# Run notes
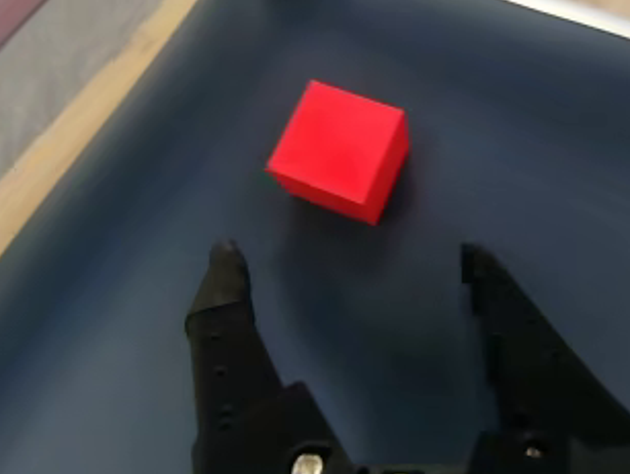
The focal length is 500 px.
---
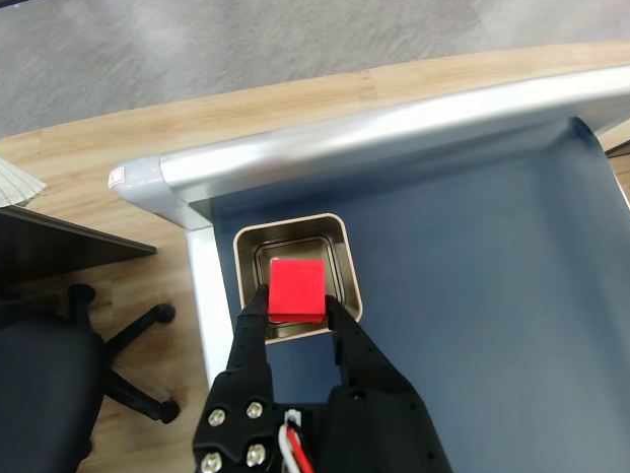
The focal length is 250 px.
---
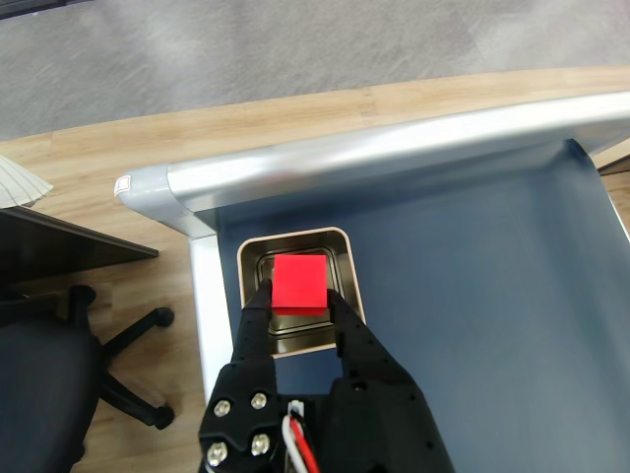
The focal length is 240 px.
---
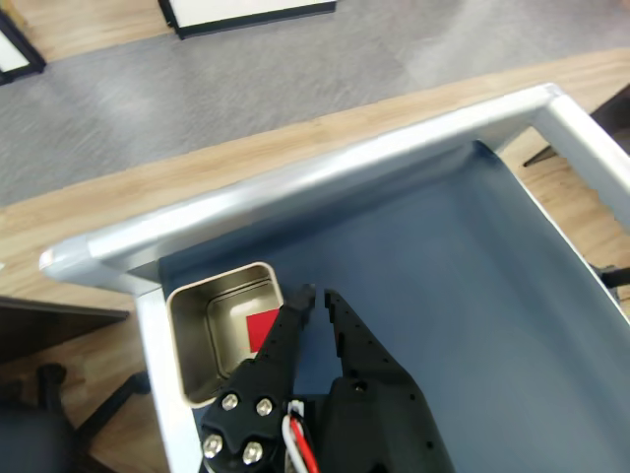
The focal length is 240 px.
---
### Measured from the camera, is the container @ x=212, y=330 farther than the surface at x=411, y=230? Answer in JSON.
{"answer": false}

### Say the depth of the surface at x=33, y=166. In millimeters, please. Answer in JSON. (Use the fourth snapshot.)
{"answer_mm": 1255}

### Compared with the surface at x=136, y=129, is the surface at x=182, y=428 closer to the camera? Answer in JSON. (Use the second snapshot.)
{"answer": true}

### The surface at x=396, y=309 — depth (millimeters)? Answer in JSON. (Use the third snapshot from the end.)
{"answer_mm": 250}

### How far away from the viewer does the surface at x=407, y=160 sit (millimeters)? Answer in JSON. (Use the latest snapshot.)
{"answer_mm": 245}

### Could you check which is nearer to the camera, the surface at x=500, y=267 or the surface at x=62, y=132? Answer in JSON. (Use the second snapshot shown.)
{"answer": "surface at x=500, y=267"}

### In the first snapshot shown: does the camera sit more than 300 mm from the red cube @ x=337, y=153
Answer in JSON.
{"answer": false}

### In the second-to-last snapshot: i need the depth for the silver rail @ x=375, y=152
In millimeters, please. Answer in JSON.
{"answer_mm": 190}

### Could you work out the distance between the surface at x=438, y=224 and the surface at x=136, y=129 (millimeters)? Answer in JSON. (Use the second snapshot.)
{"answer_mm": 1455}

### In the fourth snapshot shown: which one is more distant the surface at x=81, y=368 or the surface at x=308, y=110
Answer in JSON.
{"answer": "surface at x=308, y=110"}

